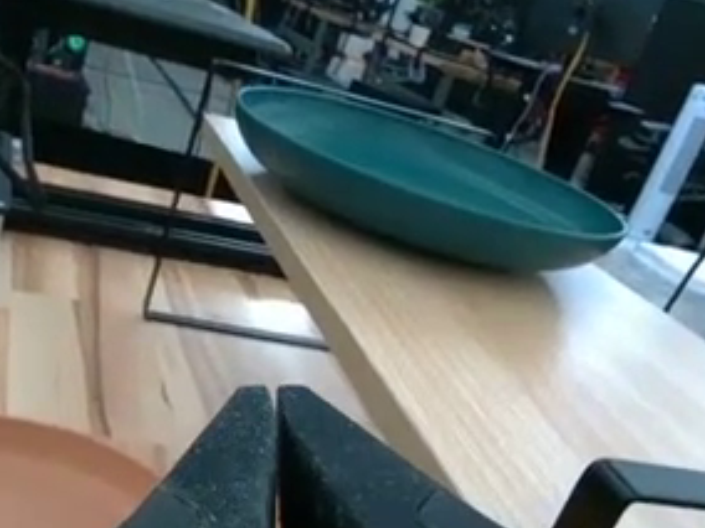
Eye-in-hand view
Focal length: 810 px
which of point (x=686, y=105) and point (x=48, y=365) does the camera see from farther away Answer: Point (x=686, y=105).
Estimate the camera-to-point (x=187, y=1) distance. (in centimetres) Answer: Its depth is about 122.0 centimetres.
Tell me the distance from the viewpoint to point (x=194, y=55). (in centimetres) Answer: It's roughly 107.9 centimetres from the lens.
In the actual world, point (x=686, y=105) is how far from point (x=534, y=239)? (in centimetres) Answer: Looks like 424.9 centimetres.
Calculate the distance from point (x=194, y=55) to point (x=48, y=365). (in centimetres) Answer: Straight line: 72.7 centimetres.
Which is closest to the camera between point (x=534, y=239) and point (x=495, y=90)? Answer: Closer: point (x=534, y=239)
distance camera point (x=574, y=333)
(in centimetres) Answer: Approximately 33.2 centimetres.
